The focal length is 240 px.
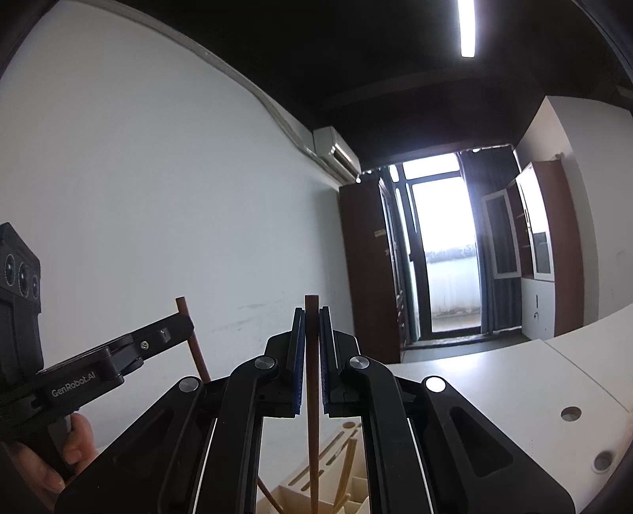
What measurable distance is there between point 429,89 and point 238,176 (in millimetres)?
1894

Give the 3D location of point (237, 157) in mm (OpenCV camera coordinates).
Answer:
(-370, -473, 1031)

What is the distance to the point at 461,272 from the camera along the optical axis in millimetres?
2524

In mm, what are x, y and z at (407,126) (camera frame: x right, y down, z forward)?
(936, -1363, 2107)

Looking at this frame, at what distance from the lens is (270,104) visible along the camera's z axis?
1.28m

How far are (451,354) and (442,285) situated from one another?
0.88 m

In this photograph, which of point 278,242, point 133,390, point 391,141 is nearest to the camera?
point 133,390

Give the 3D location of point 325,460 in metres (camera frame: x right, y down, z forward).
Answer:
(0.009, 0.221, 0.198)

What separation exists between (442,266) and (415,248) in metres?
0.41

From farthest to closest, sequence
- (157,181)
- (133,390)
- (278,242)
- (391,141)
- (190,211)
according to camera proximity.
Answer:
(391,141)
(278,242)
(190,211)
(157,181)
(133,390)

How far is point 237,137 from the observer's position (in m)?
1.04

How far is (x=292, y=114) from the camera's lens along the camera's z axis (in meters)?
1.58

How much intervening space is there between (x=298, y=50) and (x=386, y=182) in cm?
194.3

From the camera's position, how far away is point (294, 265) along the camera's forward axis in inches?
53.59

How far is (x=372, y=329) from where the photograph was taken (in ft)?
6.66

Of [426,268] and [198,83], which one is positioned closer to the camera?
[198,83]

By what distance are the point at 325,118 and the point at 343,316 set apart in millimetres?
1827

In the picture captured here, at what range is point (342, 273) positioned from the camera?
6.614 ft

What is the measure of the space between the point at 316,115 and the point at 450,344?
9.009ft

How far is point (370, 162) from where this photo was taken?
267.1 centimetres

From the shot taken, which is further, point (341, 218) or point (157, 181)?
point (341, 218)

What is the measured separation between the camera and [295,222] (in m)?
1.44
